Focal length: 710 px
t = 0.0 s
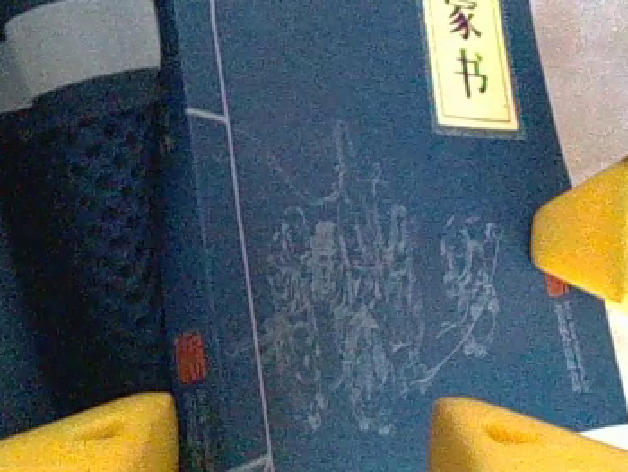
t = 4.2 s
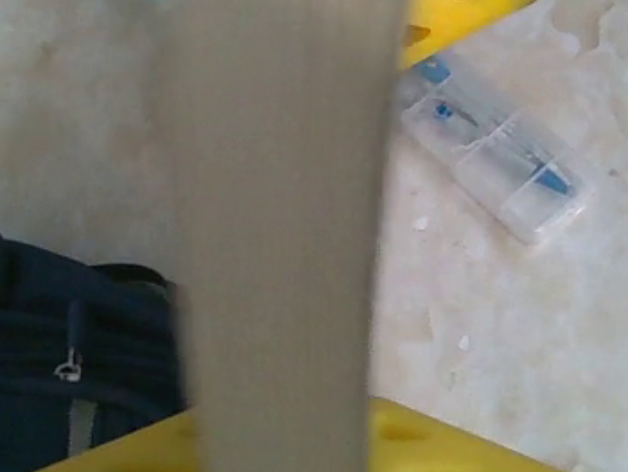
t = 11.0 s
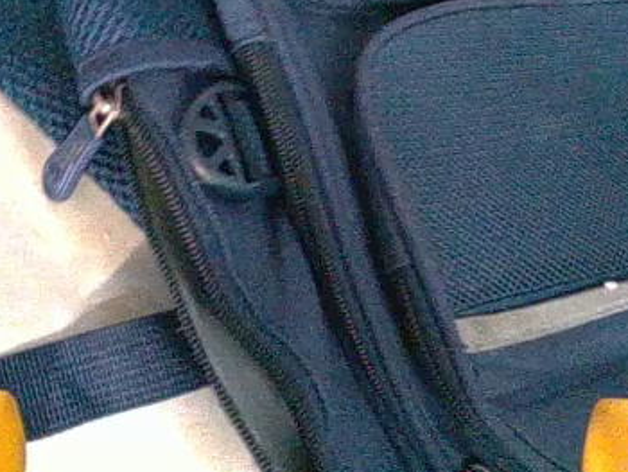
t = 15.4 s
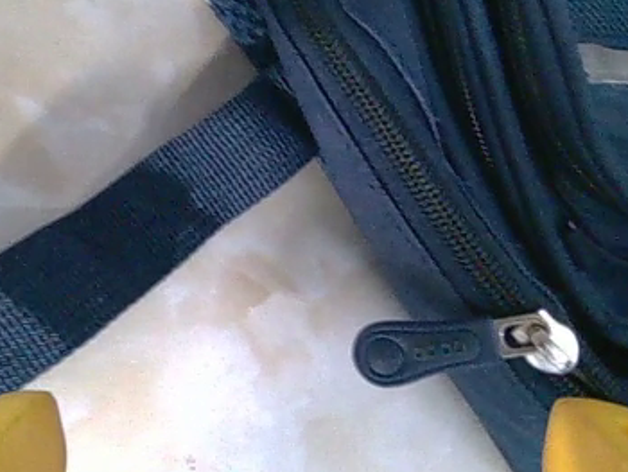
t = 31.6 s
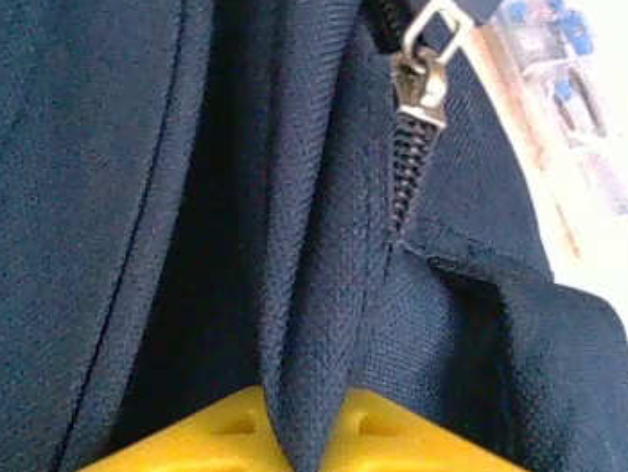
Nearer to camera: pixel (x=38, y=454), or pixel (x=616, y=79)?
pixel (x=38, y=454)
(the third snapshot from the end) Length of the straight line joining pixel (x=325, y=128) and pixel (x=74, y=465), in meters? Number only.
0.114
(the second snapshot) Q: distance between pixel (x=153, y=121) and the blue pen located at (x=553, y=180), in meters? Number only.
0.197
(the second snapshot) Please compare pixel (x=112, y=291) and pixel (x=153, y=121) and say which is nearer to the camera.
pixel (x=112, y=291)
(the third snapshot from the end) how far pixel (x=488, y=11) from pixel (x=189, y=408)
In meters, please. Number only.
0.160
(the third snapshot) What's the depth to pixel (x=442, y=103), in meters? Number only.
0.211
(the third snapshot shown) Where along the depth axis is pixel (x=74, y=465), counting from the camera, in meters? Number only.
0.194
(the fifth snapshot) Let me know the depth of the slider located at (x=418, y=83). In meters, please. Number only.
0.096
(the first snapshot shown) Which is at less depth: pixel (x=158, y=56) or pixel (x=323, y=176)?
pixel (x=158, y=56)
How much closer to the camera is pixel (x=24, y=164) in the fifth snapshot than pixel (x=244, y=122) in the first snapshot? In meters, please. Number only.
0.021
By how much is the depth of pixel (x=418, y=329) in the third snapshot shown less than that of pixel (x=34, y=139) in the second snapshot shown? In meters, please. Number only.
0.175
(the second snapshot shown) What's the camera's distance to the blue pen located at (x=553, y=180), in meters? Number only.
0.310
